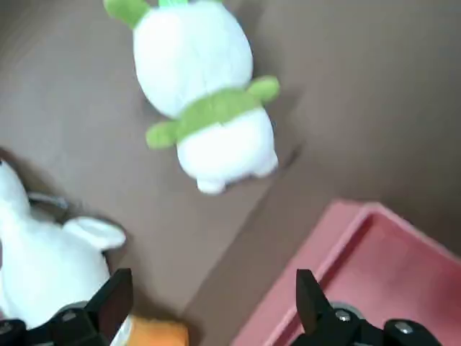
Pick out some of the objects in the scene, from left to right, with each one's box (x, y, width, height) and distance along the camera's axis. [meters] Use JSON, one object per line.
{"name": "white plush toy", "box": [0, 159, 187, 187], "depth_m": 0.315}
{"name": "white green panda plush", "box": [104, 0, 175, 194], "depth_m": 0.279}
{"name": "pink plastic tray", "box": [232, 202, 229, 144], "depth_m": 0.379}

